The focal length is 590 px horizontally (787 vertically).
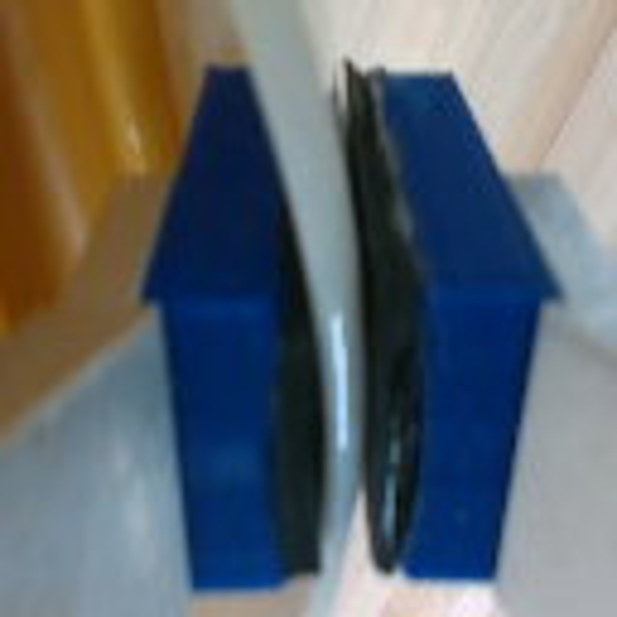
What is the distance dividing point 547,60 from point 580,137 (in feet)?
0.163

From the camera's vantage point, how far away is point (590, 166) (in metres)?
0.404

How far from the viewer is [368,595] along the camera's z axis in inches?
21.19

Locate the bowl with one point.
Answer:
(296, 195)

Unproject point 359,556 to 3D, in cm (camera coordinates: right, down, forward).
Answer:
(4.3, 16.3, 52.0)

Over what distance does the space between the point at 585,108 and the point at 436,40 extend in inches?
4.23

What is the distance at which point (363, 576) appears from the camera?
52.9cm

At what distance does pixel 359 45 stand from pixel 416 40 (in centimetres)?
3.5

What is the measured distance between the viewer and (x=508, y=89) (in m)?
0.378

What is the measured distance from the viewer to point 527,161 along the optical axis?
0.399 metres

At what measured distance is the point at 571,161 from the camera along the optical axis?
0.401 m

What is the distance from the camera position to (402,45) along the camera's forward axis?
0.362m

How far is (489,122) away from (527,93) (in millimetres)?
26

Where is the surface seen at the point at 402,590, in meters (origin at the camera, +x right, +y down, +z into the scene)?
(0.083, 0.190, 0.535)

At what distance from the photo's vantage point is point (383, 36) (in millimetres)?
358
